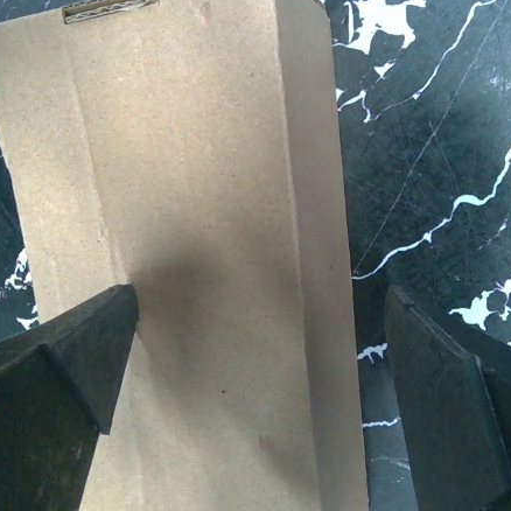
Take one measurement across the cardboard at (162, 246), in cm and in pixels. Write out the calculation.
Physical size ≈ 9.9 cm
Endpoints: (29, 258), (346, 231)
Size in the image = √((346 − 29)² + (258 − 231)²) = 318 px
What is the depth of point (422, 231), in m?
0.164
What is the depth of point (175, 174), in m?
0.134
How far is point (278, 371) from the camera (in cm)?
13.5
